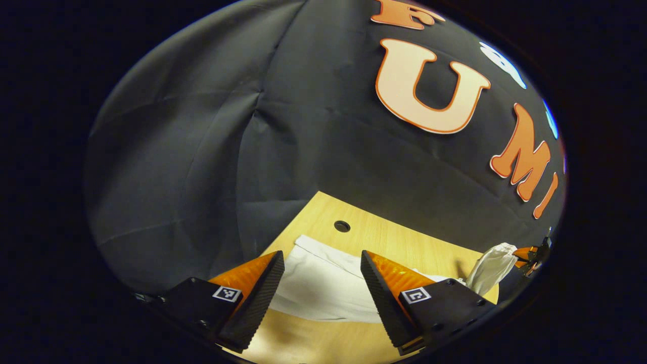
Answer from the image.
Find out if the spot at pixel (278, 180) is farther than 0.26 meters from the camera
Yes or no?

yes

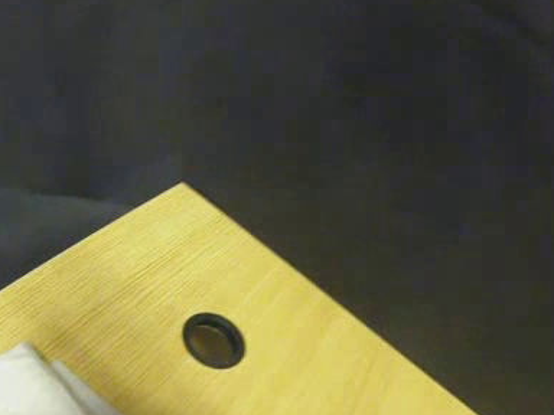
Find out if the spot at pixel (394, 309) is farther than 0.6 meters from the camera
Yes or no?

no

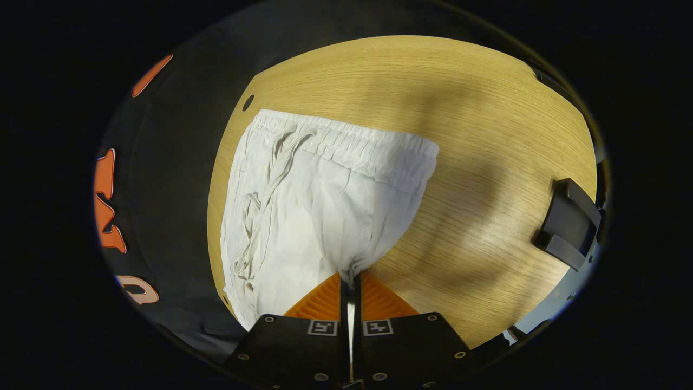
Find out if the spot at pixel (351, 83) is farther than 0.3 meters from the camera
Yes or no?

no

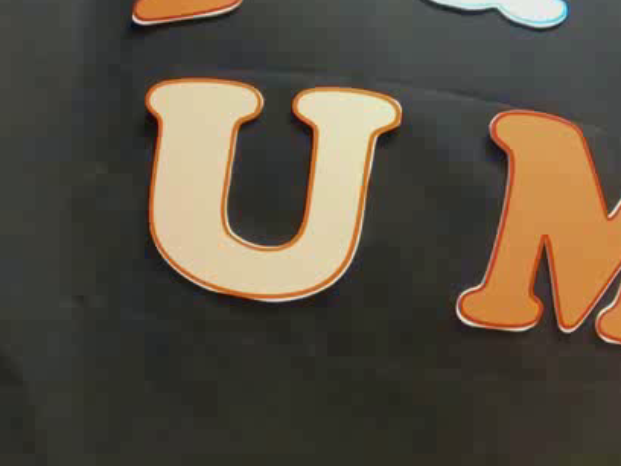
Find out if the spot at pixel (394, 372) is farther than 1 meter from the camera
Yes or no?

no

